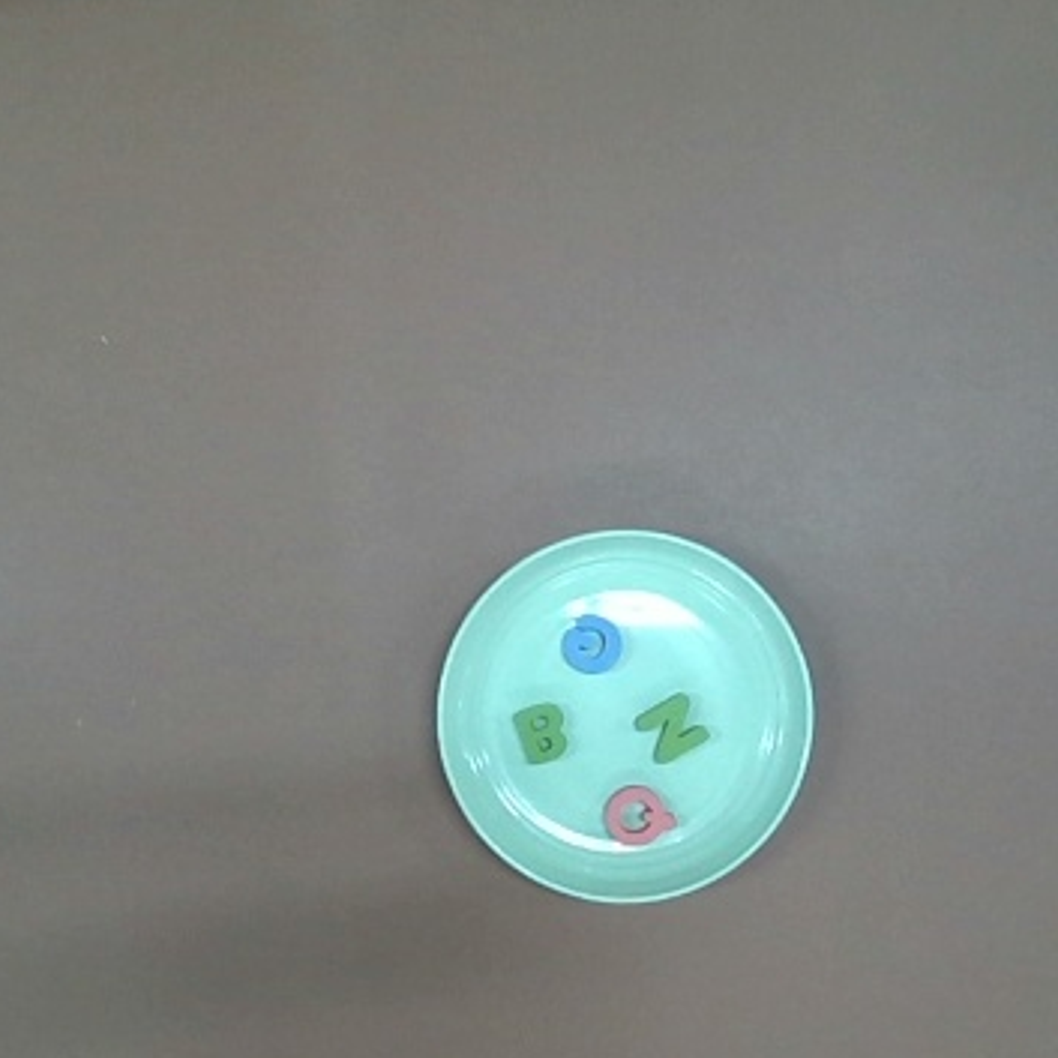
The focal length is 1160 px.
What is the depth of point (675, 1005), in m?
0.647
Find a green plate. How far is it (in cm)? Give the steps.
Position in the image: (627, 711)
Opposite edges: (439, 716), (810, 716)
Apparent size = 810 − 439 = 371 px
True size ≈ 19.6 cm
Depth = focal length × true size ÷ apparent size = 1160 × 19.6 ÷ 371 = 61.3 cm
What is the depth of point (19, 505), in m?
0.641
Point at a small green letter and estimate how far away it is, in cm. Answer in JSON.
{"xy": [540, 726], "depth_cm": 63.4}
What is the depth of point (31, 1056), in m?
0.665
